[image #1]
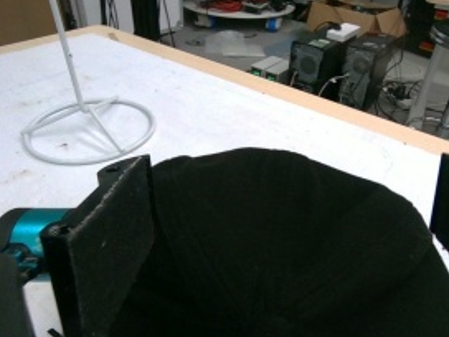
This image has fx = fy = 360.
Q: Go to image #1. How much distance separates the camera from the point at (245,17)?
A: 270.0 cm.
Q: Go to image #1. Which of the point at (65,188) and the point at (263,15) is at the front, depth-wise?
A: The point at (65,188).
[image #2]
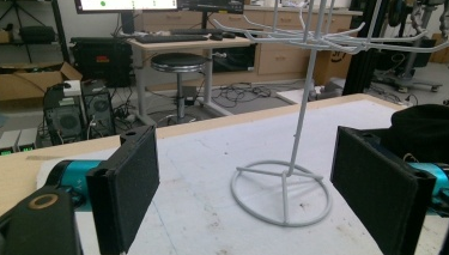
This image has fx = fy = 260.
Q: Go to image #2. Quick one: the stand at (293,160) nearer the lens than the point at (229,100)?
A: Yes.
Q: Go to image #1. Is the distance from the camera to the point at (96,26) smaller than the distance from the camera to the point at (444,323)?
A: No.
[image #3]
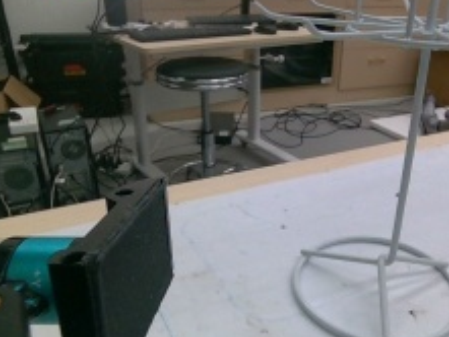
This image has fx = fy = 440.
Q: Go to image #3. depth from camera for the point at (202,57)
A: 163.7 cm.
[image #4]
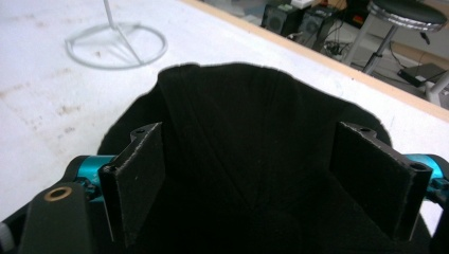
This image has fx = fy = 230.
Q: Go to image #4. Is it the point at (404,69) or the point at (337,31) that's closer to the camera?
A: The point at (404,69).
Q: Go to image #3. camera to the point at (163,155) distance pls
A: 229.4 cm.
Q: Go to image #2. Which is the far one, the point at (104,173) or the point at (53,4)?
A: The point at (53,4).
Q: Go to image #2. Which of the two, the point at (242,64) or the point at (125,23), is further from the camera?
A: The point at (242,64).
